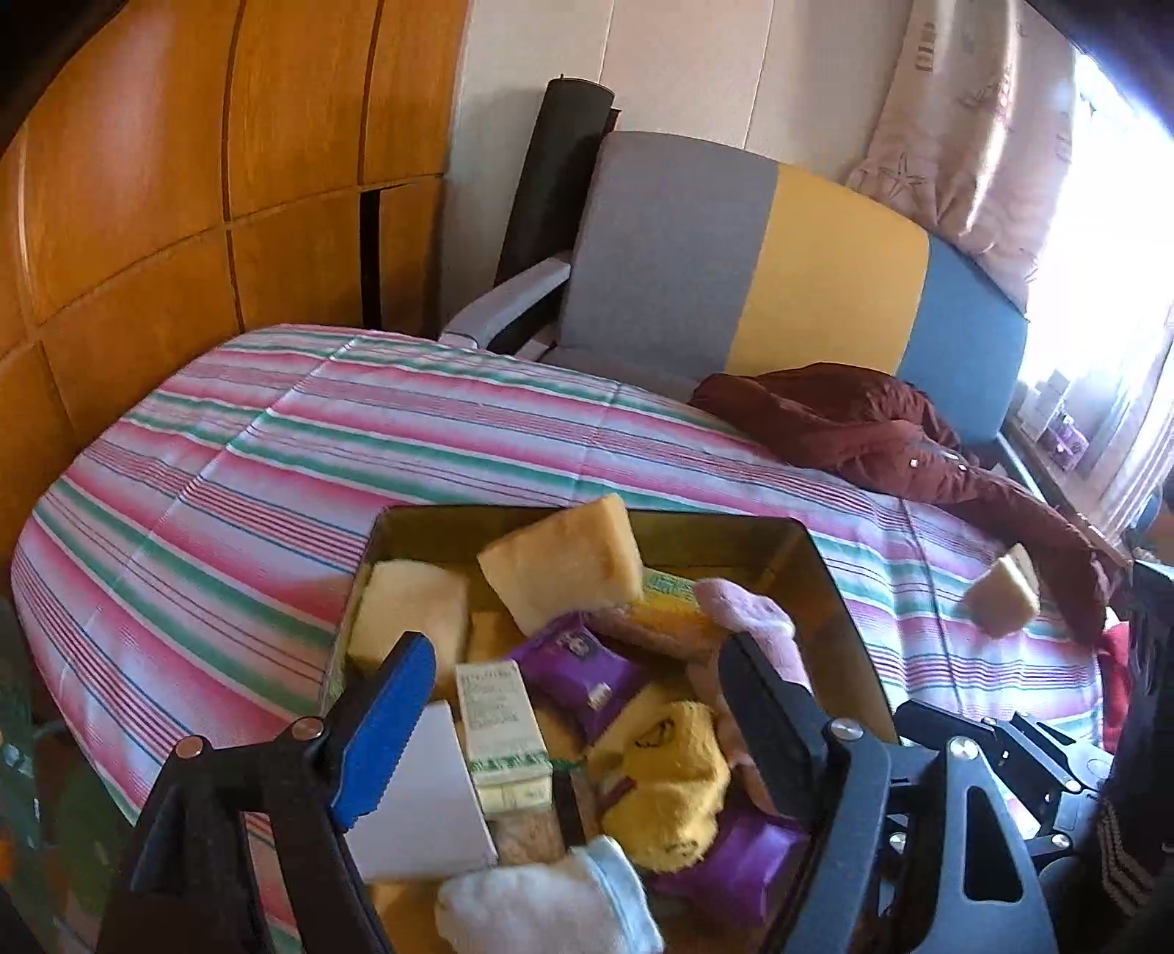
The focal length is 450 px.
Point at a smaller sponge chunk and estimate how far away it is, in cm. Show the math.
Position in the image: (572, 561)
Edges: (496, 592), (636, 542)
Span in pixels = √((636 − 496)² + (592 − 542)²) = 149 px
Actual span ≈ 7.4 cm
Depth = focal length × actual span / span in pixels = 450 × 7.4 / 149 = 22.3 cm
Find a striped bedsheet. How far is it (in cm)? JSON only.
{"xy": [291, 435], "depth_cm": 34.7}
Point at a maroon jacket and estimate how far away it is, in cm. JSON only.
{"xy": [850, 422], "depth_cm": 36.1}
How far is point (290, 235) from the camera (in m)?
0.612
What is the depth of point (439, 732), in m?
0.113
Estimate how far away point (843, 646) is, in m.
0.223
